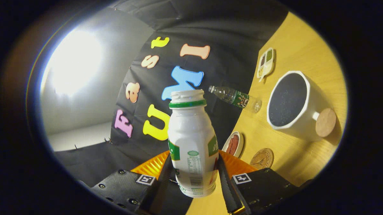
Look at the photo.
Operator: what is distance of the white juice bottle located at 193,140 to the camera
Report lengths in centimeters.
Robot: Approx. 8.8cm.
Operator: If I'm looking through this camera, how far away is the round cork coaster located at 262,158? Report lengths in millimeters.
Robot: Approx. 184mm.
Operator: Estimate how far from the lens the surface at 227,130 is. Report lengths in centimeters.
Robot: Approx. 71.8cm.
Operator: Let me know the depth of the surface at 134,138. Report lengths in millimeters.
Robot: Approx. 904mm.
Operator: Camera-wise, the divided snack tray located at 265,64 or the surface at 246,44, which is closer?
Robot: The divided snack tray located at 265,64.
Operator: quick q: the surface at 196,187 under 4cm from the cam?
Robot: No.
